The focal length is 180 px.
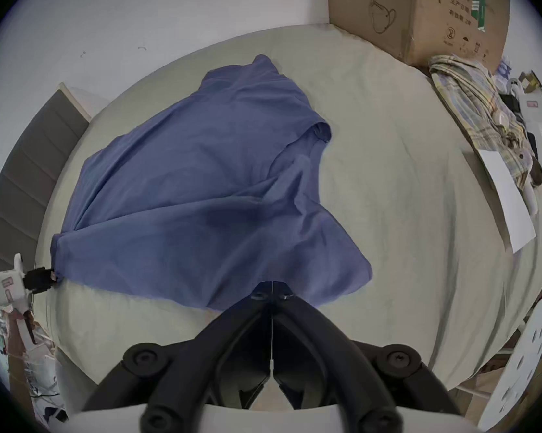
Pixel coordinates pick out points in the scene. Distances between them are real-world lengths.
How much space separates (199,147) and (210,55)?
55.6cm

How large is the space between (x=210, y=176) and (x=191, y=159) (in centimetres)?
5.0

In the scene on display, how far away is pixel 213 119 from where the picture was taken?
9.99 inches

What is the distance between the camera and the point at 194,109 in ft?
0.91

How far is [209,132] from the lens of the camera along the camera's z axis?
0.25 metres

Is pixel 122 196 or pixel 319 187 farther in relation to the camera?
pixel 122 196

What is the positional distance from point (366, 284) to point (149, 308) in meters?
0.24

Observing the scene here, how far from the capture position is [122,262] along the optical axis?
194mm

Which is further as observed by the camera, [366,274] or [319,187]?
[319,187]

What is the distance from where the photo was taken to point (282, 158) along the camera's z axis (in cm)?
20.6

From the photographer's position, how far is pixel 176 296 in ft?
0.55

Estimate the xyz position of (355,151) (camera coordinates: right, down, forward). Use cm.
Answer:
(10.0, -7.5, 19.4)

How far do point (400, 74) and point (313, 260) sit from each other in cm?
43.4

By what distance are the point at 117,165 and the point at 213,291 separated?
13.06 inches

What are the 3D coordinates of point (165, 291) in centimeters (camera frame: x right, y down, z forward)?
(-11.7, 8.5, 17.3)

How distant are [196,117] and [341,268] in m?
0.31

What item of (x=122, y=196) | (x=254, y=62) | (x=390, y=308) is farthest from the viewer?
(x=254, y=62)

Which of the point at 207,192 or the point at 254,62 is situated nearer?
the point at 207,192

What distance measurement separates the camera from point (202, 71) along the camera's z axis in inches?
15.74

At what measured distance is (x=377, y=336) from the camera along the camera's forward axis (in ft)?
0.40

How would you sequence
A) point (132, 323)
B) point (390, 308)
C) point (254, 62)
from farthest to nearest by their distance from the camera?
point (254, 62) > point (132, 323) > point (390, 308)

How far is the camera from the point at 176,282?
17.3 centimetres

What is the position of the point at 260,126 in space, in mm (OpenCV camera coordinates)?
(-14, -121, 229)
